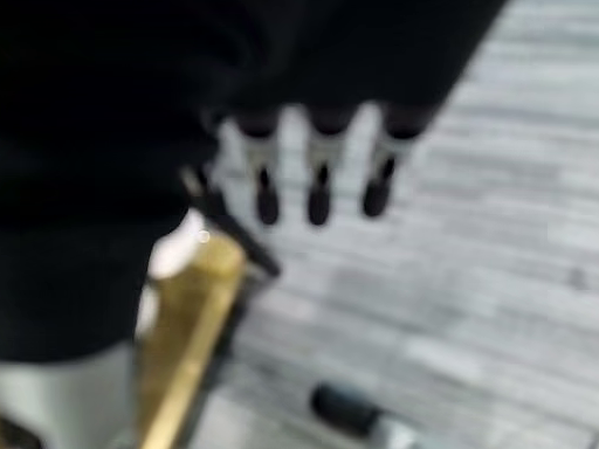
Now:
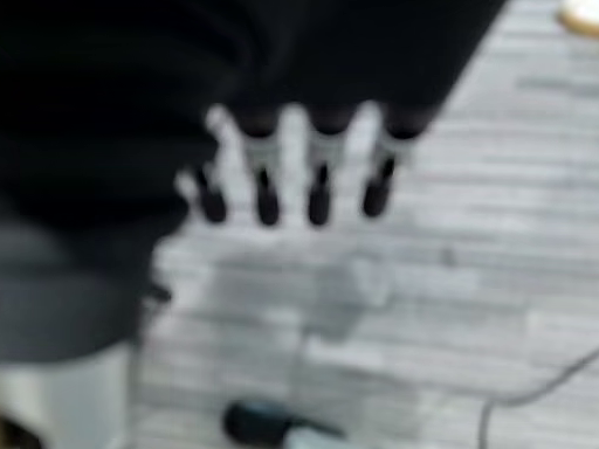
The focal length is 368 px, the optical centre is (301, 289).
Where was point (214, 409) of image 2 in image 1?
[304, 385]
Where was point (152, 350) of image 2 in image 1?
[256, 319]
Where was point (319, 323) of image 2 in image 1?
[420, 323]
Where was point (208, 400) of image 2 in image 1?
[300, 375]
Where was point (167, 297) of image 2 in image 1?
[277, 272]
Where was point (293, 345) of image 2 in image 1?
[389, 340]
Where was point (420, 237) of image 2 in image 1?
[547, 253]
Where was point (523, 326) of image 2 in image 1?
out of view
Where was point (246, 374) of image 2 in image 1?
[339, 358]
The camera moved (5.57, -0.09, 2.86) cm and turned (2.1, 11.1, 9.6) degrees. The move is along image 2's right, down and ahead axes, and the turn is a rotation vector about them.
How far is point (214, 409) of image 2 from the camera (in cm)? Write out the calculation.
In image 1: (304, 385)
Lens distortion: small
Corrected for the turn = (304, 385) rotated by (-2.1, -11.1, -9.6) degrees = (250, 405)
Parallax in x = 250 - 214 = 36 px
Pixels from centre = 250 - 301 = -51 px
Depth = (focal length * move right - pixels from centre * move ahead) / parallax = (368 * 5.57 - (-51) * 2.86) / 36 = (2049.76 - (-145.86)) / 36 = 2195.62 / 36 = 61.0 cm
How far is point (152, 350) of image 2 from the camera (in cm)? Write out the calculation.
In image 1: (256, 319)
Lens distortion: small
Corrected for the turn = (256, 319) rotated by (-2.1, -11.1, -9.6) degrees = (188, 348)
Parallax in x = 188 - 152 = 36 px
Pixels from centre = 188 - 301 = -113 px
Depth = (focal length * move right - pixels from centre * move ahead) / parallax = (368 * 5.57 - (-113) * 2.86) / 36 = (2049.76 - (-323.18)) / 36 = 2372.94 / 36 = 65.9 cm
